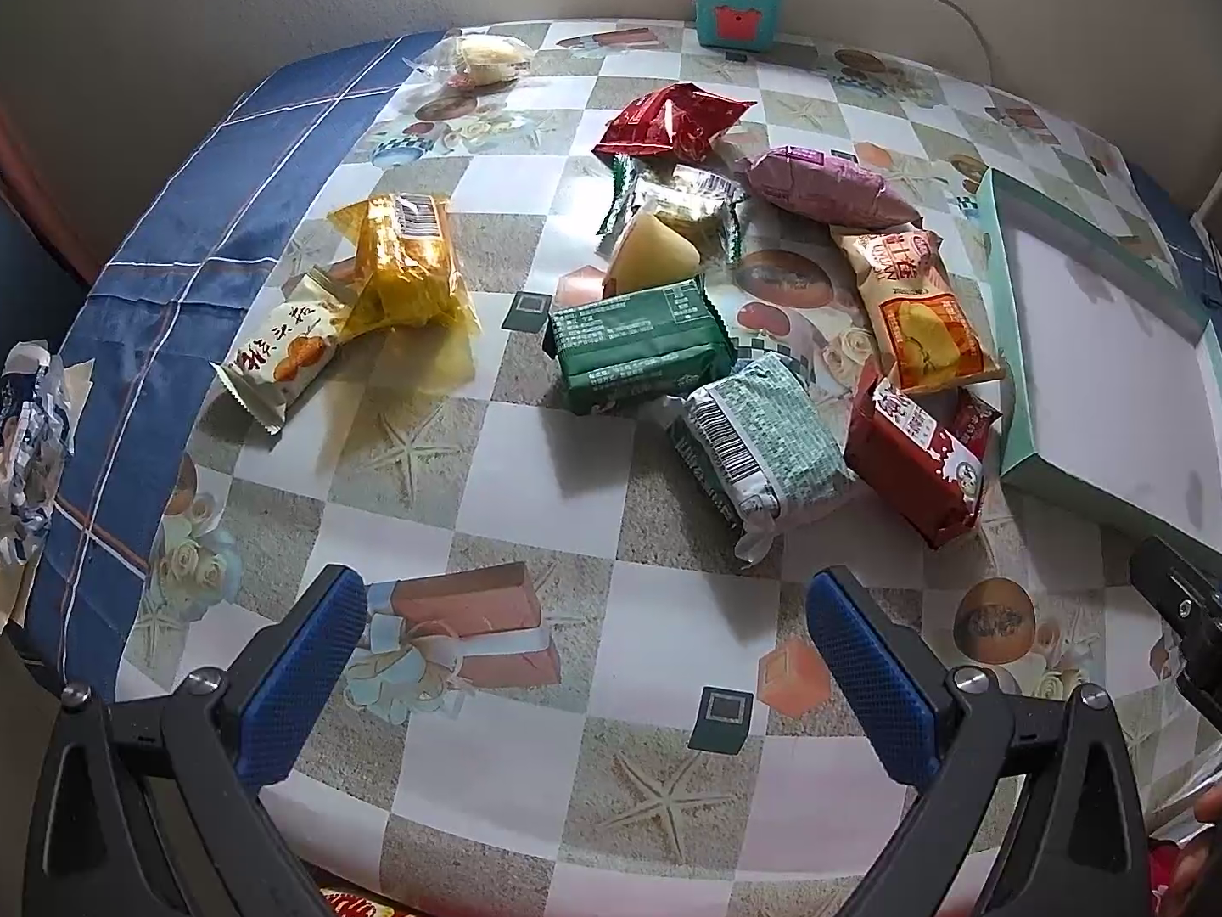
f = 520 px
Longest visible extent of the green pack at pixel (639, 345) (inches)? Based on the photo, the length of the green pack at pixel (639, 345) is estimated at 2.8 in.
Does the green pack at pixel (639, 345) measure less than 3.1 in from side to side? yep
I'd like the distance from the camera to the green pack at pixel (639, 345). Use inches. The green pack at pixel (639, 345) sits 8.2 in from the camera.
